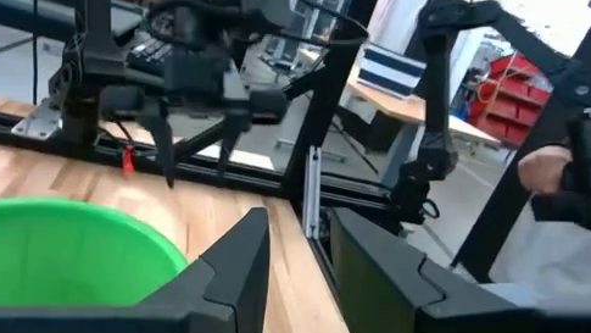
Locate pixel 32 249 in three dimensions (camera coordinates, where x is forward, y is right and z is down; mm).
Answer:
(255, -179, 57)

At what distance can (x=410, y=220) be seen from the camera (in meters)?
0.78

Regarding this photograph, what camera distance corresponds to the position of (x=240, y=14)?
0.36m

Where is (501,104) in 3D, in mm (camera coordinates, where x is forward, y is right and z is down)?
(4824, 2425, -740)

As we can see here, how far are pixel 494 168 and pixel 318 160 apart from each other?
4.76 meters

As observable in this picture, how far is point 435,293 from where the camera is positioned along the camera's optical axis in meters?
0.06

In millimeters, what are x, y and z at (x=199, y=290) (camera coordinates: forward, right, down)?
(62, -15, 20)

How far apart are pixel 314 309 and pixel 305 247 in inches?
4.99

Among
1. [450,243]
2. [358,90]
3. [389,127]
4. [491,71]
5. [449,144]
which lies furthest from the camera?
[491,71]

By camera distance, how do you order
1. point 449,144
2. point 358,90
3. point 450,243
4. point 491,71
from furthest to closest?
point 491,71 → point 450,243 → point 358,90 → point 449,144

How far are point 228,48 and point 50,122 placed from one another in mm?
372

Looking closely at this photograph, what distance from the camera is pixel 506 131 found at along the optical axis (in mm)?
4912

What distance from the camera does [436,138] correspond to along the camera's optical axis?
718 mm

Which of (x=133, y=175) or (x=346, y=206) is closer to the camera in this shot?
(x=133, y=175)

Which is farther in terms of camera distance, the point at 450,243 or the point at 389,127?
the point at 389,127

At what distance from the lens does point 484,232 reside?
2374 millimetres

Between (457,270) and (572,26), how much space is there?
316.7 cm

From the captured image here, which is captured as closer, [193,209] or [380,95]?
[193,209]

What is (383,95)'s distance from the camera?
2402mm

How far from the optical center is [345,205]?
2.399 feet

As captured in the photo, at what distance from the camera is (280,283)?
47.9 cm

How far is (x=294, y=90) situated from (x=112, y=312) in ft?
1.94

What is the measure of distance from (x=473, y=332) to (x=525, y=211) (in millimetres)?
2450
